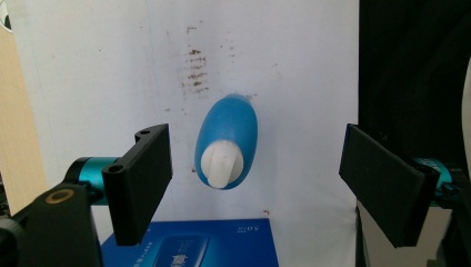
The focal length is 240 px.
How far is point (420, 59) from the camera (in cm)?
34.9
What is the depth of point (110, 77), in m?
0.36
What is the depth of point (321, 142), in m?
0.37
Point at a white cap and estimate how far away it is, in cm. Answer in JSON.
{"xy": [221, 158], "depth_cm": 17.9}
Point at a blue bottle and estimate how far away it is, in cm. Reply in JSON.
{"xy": [226, 142], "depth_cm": 19.0}
